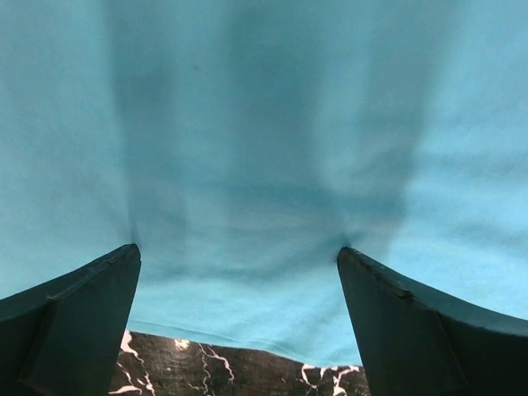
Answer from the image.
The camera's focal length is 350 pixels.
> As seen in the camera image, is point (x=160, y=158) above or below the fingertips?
Above.
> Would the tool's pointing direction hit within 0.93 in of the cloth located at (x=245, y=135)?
No.
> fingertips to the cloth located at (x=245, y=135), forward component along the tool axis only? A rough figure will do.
2 cm.
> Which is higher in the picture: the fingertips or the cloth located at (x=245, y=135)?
The cloth located at (x=245, y=135).
